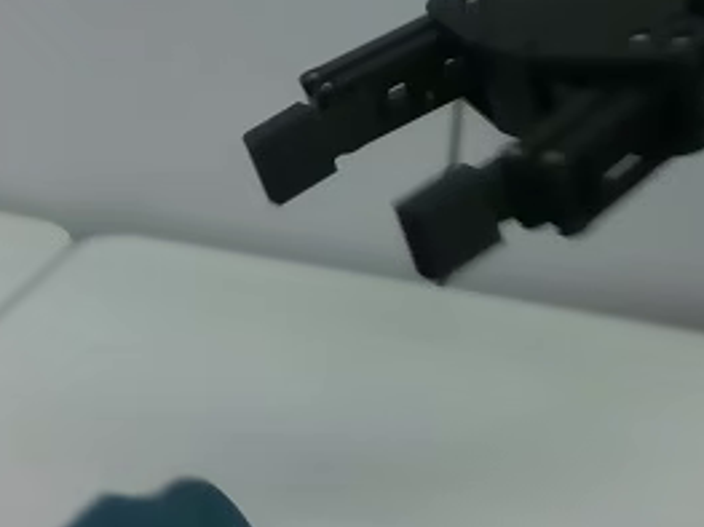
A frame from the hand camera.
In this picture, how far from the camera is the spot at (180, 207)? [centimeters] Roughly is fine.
86
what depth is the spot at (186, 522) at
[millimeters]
591
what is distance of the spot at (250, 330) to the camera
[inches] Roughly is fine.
30
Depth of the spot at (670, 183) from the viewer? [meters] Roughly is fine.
0.80
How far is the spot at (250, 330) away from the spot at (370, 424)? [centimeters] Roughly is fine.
10
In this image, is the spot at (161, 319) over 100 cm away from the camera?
No.
